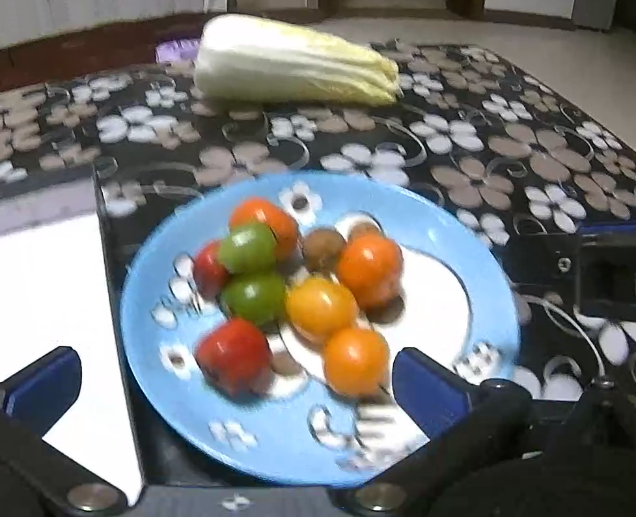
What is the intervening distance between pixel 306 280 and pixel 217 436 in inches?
3.63

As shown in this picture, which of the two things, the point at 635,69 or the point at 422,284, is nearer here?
the point at 422,284

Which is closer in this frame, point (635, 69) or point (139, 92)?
point (139, 92)

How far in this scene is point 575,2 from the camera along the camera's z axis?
100.15 inches

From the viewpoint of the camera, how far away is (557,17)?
257.9 centimetres

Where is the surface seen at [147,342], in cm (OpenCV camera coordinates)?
(-8.1, 4.1, 22.3)

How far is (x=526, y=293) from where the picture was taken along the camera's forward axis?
0.978 ft

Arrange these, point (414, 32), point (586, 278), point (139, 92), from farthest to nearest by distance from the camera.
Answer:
point (414, 32) → point (139, 92) → point (586, 278)

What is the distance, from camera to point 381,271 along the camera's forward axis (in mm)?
254

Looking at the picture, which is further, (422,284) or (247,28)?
(247,28)

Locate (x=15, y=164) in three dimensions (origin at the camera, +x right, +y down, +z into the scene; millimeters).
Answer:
(-270, -85, 371)

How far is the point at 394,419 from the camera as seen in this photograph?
22.1cm

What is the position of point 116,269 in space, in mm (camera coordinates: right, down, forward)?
(-125, 7, 286)

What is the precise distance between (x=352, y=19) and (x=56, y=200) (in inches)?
90.28

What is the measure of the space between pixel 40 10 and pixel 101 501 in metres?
1.819

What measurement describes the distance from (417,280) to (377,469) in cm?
13.0

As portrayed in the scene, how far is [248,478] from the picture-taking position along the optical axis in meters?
0.200

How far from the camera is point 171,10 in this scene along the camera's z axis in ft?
5.021

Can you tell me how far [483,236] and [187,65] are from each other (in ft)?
1.313

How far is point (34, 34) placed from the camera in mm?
1393

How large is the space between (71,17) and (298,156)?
152.1cm

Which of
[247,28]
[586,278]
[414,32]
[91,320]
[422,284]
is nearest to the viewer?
[586,278]

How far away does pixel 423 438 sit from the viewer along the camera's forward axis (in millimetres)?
208
